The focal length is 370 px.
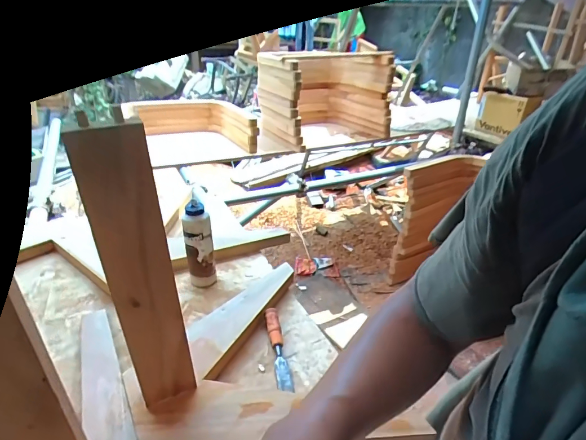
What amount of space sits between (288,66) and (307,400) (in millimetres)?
1262

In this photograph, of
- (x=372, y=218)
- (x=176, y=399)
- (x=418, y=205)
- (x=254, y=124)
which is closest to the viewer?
(x=176, y=399)

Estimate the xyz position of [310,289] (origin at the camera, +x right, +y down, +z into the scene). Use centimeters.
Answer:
(10.1, 39.3, 211.1)

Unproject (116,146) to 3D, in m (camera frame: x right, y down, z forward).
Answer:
(-0.180, -0.075, 0.379)

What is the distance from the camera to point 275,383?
632 mm

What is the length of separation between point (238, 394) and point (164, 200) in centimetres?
106.2

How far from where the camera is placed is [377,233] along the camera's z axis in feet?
8.495

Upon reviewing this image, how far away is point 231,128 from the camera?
5.422 ft

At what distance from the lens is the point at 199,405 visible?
1.816ft

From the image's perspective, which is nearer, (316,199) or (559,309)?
(559,309)

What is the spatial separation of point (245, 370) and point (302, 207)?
2.009 metres

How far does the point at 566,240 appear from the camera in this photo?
0.683ft

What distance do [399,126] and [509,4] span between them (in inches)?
39.14

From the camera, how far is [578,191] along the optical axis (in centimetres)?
20.2

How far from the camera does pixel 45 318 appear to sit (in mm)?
728

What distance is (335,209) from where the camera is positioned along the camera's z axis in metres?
2.755

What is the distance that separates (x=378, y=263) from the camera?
7.592 ft

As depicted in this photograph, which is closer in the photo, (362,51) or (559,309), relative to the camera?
(559,309)

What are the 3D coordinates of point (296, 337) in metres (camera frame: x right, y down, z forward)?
(0.006, 0.229, 0.722)

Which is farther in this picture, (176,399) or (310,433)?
(176,399)

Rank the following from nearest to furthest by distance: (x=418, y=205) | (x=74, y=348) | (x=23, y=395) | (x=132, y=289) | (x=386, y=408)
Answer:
(x=23, y=395) < (x=386, y=408) < (x=132, y=289) < (x=74, y=348) < (x=418, y=205)

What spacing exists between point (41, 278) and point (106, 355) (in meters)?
0.326

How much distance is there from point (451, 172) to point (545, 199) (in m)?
1.860
